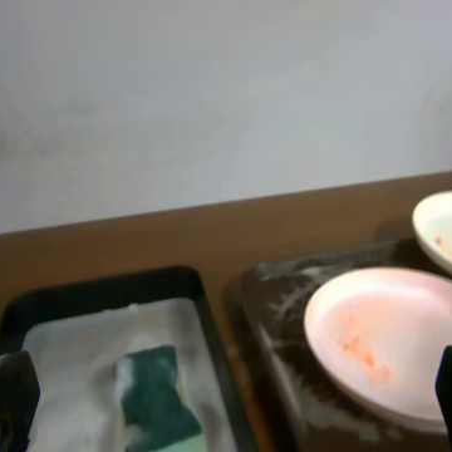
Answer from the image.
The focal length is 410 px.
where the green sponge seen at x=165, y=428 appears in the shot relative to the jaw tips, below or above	Below
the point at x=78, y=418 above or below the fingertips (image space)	Below
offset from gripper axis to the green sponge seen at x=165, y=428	Left by 5.0 cm; down by 17.1 cm
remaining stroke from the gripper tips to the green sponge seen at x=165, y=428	11.5 cm
